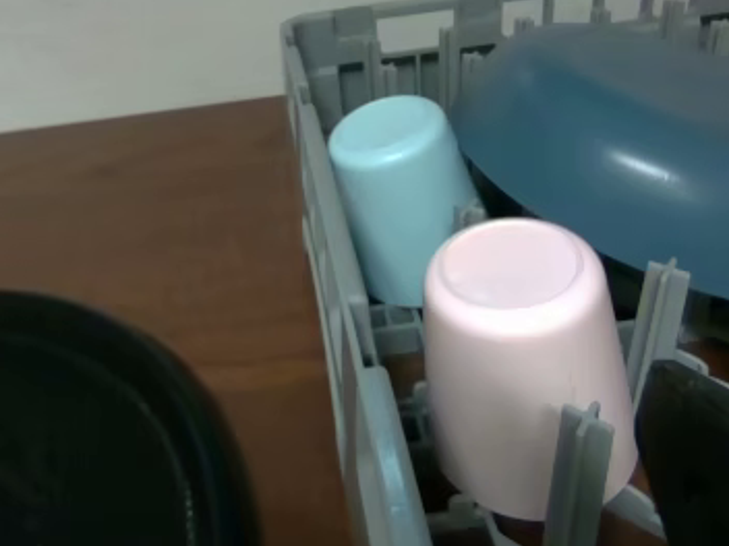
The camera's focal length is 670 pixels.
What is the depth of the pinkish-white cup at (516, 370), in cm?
21.0
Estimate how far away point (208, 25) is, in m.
0.592
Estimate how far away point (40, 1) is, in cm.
57.0
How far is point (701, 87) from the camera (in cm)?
30.3
